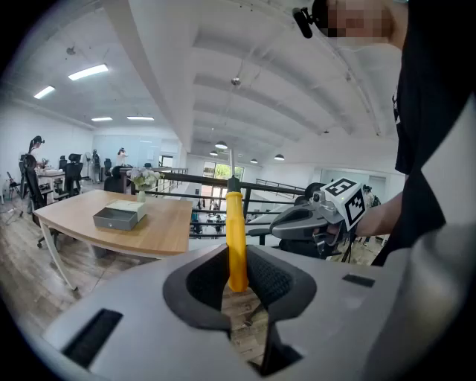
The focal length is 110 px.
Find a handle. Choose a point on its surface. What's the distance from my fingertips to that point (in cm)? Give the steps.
Where the fingertips would meet: pixel (245, 243), depth ≈ 11.0 cm
Handle: pixel (236, 238), depth ≈ 10.9 cm
Forward = object depth - fingertip depth = 10.9 - 11.0 = -0.1 cm
Right of the fingertips ≈ -0.9 cm
Down from the fingertips ≈ -0.6 cm
Distance = √(forward² + right² + down²) = √((-0.1)² + (-0.9)² + (-0.6)²) = 1.1 cm
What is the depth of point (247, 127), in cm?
464.5
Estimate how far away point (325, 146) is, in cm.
393.8
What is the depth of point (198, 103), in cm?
325.8
